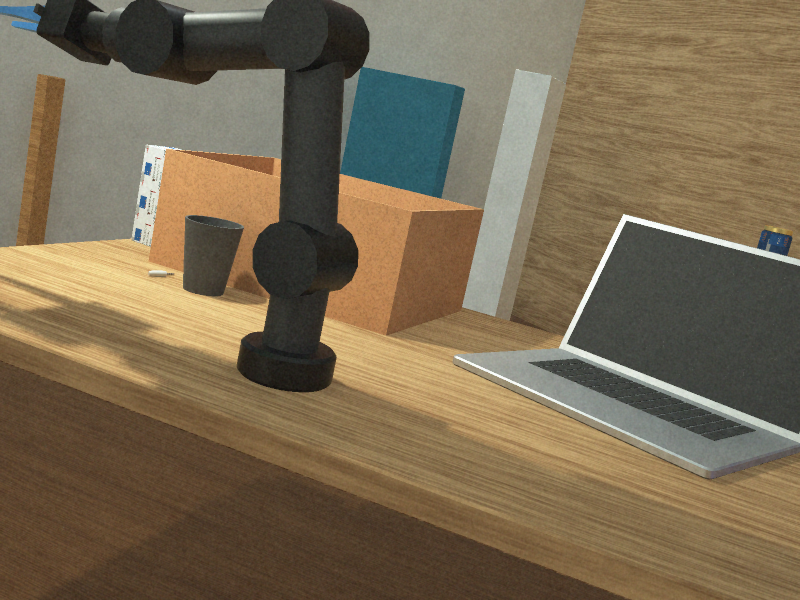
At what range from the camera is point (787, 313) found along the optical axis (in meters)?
1.135

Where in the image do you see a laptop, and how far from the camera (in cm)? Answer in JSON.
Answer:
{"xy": [675, 351], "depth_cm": 120.3}

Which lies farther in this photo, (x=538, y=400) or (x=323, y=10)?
(x=538, y=400)

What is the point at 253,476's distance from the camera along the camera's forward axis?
2.377 meters

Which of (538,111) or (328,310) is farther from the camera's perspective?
(538,111)

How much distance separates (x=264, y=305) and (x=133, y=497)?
109.0 centimetres

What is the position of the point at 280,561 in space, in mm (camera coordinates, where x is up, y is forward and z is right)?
(-571, 1977, -261)

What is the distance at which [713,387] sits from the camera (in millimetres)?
1155

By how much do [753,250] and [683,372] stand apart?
7.30 inches

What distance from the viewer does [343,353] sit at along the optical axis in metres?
1.082

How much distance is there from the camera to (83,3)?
3.231ft

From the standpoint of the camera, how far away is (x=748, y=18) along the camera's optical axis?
4118 millimetres

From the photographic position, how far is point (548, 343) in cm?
138.0

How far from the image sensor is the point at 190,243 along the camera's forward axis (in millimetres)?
1204

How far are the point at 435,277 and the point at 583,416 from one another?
0.394m

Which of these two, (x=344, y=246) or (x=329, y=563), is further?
(x=329, y=563)

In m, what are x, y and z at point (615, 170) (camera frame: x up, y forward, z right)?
(0.677, 4.736, 1.126)

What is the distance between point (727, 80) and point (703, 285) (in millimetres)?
3329
